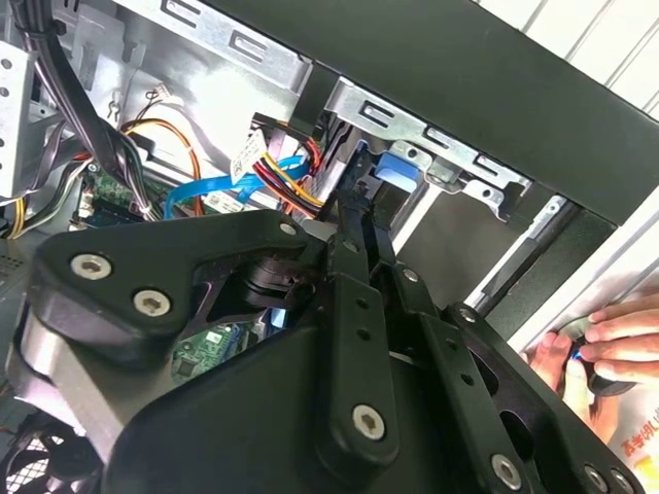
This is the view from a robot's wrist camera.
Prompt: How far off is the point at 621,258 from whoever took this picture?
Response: 37.0 cm

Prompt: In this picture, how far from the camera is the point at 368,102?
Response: 13.7 cm

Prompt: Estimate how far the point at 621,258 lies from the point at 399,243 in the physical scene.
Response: 30.4 cm

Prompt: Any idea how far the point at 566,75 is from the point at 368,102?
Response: 6.3 cm

